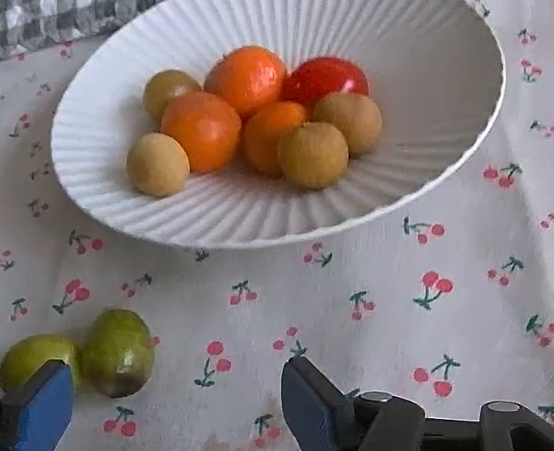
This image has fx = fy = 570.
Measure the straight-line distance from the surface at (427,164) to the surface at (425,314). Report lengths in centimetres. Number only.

5.4

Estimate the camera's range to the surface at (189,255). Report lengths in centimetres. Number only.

25.3

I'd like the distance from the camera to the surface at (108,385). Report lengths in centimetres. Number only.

20.1

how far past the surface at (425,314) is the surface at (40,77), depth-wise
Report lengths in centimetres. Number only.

17.2

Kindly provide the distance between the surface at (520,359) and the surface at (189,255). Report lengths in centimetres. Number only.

14.4

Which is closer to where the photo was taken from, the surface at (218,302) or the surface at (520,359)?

surface at (520,359)

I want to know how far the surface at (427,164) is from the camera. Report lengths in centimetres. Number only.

21.1

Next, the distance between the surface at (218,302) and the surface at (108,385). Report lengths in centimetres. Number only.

5.6

